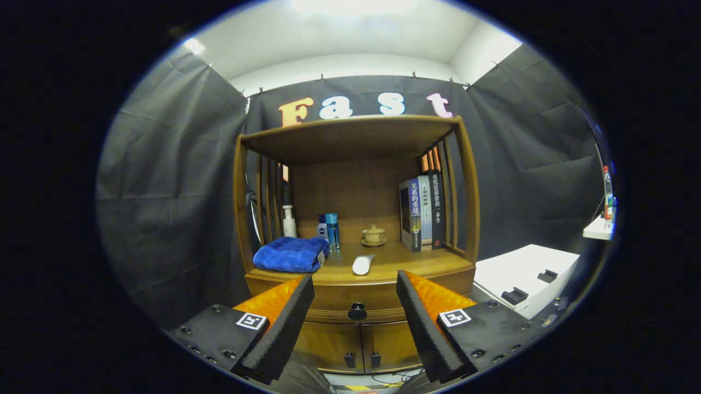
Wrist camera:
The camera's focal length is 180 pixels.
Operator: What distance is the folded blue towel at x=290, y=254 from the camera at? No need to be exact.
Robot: 16 inches from the camera.
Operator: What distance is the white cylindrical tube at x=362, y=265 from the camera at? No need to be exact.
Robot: 15 inches from the camera.
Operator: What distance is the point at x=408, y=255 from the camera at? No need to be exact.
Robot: 19 inches from the camera.
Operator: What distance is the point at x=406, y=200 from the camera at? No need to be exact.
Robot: 23 inches from the camera.
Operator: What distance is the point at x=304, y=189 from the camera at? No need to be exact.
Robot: 29 inches from the camera.
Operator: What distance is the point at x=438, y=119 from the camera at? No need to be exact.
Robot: 14 inches from the camera.
